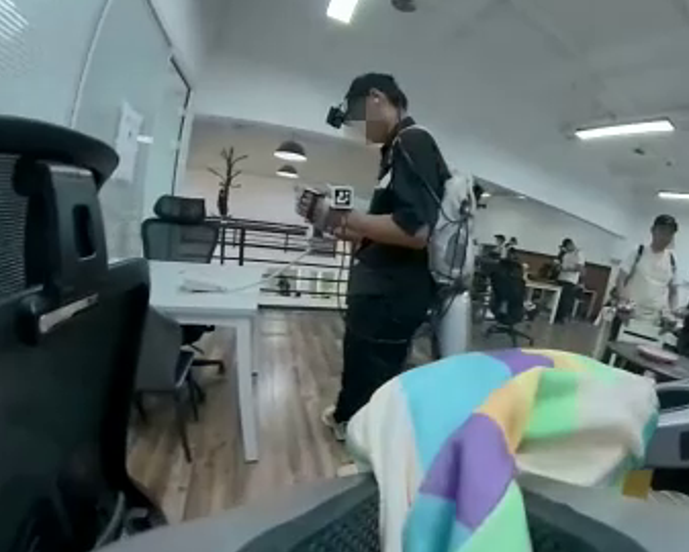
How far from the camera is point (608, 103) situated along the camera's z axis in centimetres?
284.1

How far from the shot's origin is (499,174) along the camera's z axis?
3985 millimetres

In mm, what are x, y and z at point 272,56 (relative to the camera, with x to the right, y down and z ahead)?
(-859, -2361, 3137)

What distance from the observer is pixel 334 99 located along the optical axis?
338.0cm

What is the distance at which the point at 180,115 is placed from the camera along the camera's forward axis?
289.5cm

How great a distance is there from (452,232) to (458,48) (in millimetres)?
3708

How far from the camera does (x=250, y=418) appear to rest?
4.126 ft

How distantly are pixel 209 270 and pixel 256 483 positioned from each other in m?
1.141

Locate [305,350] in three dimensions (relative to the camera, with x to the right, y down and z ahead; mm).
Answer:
(-337, 616, 2581)

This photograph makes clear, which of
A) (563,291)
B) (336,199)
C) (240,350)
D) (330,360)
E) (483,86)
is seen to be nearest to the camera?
(336,199)

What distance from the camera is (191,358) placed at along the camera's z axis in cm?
138.3

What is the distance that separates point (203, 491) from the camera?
3.548ft

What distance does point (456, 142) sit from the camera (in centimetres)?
378.4

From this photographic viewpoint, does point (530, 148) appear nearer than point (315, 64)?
No

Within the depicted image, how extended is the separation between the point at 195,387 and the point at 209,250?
2.761 feet

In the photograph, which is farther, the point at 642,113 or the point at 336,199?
the point at 642,113

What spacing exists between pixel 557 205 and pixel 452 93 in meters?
2.459

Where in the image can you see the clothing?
(475, 516)
